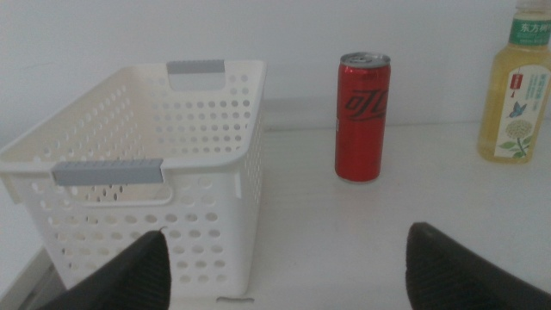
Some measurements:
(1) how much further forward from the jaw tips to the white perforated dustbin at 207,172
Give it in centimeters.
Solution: 12.8
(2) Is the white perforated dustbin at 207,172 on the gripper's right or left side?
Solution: left
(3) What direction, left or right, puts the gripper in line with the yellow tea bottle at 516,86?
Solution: right
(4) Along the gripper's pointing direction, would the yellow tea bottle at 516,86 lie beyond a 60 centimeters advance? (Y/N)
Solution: N.
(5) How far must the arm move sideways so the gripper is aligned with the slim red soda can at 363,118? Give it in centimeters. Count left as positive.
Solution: -9.4
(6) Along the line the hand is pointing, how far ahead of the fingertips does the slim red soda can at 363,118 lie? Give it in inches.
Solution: 12.4
